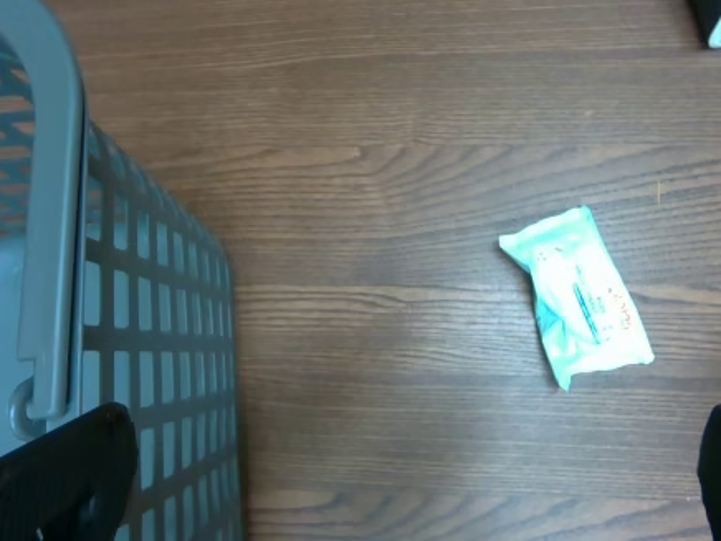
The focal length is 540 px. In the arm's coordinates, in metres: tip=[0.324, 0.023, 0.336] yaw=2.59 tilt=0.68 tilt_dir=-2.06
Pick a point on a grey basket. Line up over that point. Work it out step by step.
Grey basket: pixel (43, 194)
Where the gripper would land: (426, 381)
Offset right in the picture ~ -0.124 m
Offset up in the picture ~ 0.066 m
Picture right, in the arm's axes = (cos(yaw), sin(yaw)) = (cos(2.59), sin(2.59)) = (-0.852, 0.524)
Picture up, in the arm's axes = (-sin(yaw), cos(yaw)) = (-0.524, -0.852)
Move = offset right * picture right + offset up * picture up = -0.124 * (-0.852, 0.524) + 0.066 * (-0.524, -0.852) = (0.071, -0.121) m
Goal = tip + move = (0.324, 0.023) + (0.071, -0.121) = (0.395, -0.098) m
Length of the move = sqrt(0.071**2 + (-0.121)**2) = 0.140 m
Lined up already (within 0.02 m)? 0.140 >= 0.02, so no
